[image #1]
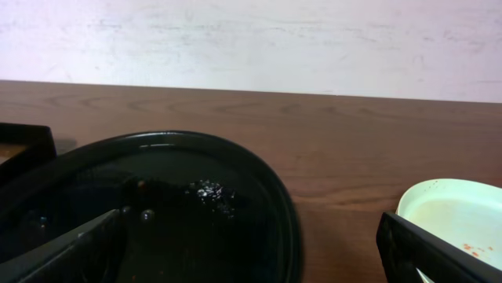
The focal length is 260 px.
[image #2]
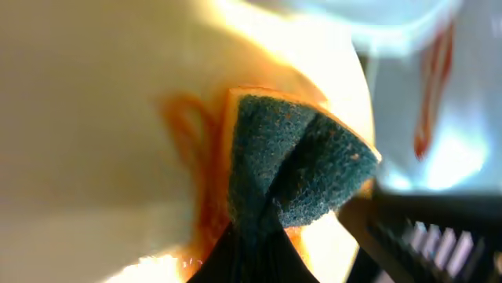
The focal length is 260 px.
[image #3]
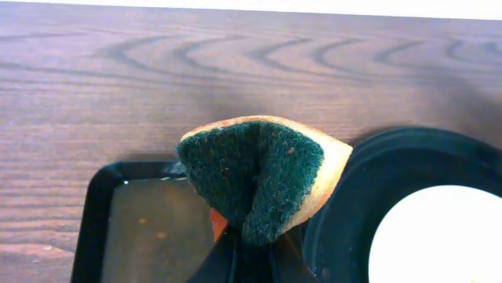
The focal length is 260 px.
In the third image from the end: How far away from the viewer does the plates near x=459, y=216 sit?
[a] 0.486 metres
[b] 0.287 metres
[b]
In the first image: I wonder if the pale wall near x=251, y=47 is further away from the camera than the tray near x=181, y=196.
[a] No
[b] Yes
[b]
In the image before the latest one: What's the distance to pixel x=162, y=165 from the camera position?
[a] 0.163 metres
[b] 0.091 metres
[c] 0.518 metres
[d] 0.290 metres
[b]
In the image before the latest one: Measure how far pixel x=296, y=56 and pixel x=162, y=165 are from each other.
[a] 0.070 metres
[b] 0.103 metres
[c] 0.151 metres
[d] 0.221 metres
[a]
